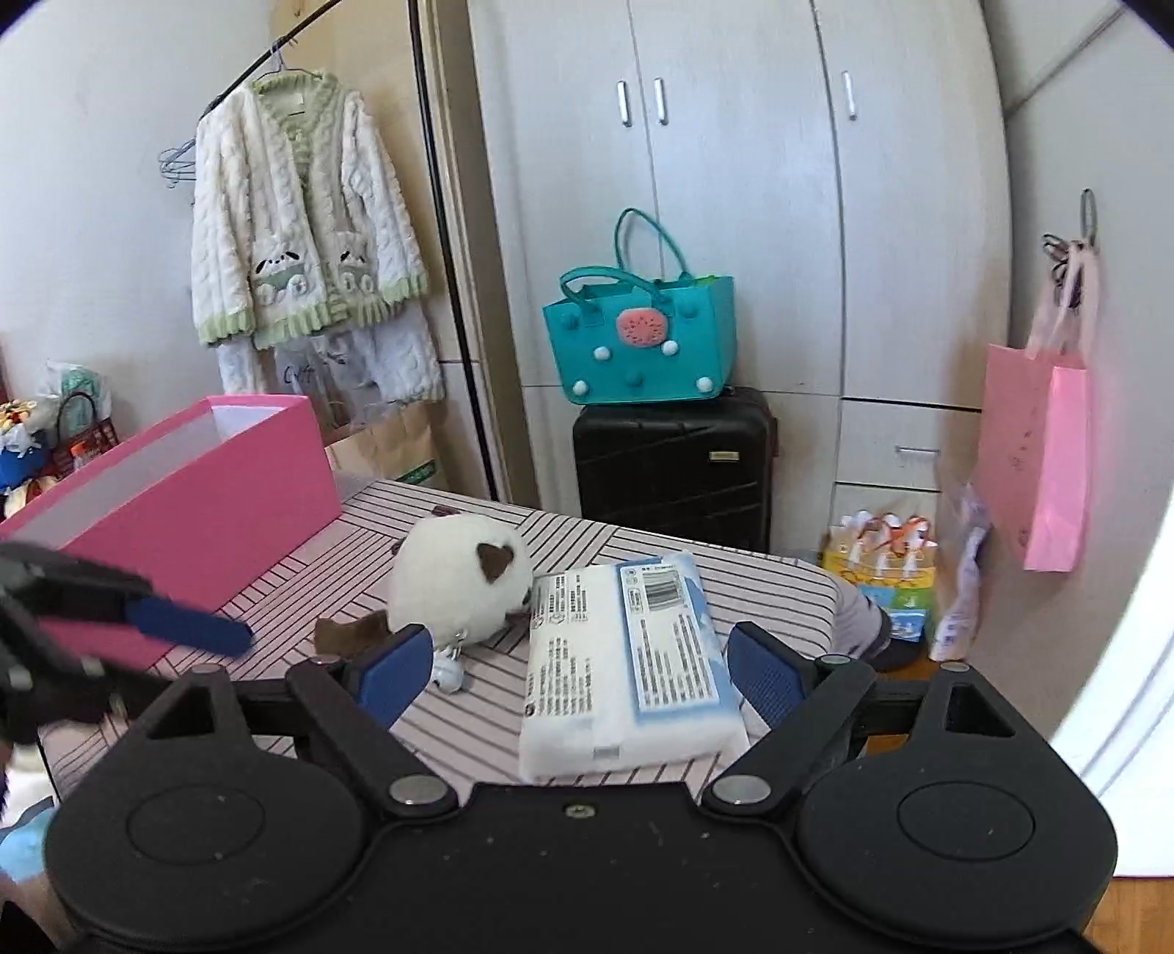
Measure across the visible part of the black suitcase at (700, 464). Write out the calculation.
Physical span ≈ 35.1 cm
Endpoints: (575, 454), (771, 471)
Span in the image = √((771 - 575)² + (471 - 454)²) = 197 px
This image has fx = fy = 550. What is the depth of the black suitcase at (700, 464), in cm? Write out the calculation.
Depth = focal length · physical span / span in the image = 550 · 35.1 / 197 = 98.0 cm
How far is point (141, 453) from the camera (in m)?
0.421
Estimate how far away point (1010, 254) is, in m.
0.695
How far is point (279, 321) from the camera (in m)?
0.994
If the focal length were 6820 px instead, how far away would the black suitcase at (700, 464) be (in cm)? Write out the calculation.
Depth = focal length · physical span / span in the image = 6820 · 35.1 / 197 = 1215.1 cm
